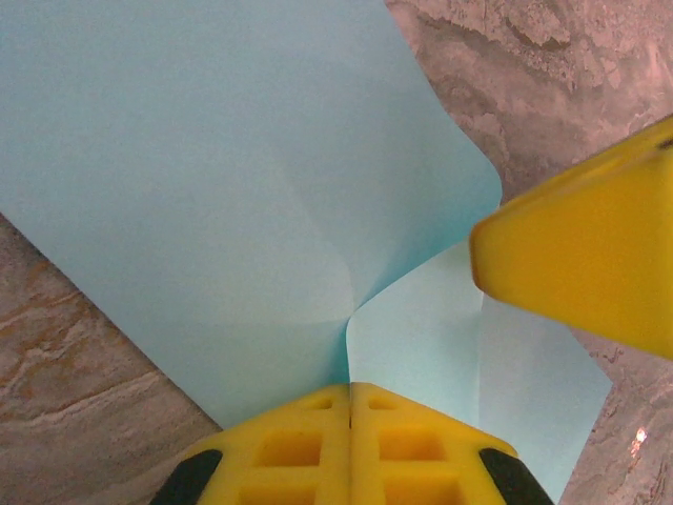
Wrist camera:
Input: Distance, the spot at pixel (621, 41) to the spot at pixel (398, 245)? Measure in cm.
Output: 16.3 centimeters
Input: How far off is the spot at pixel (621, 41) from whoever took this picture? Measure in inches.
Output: 7.2 inches
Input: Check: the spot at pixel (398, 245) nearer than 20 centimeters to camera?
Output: Yep
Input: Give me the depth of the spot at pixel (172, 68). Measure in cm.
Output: 7.9 centimeters
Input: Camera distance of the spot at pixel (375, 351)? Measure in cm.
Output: 10.1 centimeters
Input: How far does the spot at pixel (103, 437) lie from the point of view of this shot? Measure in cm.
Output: 7.0 centimeters
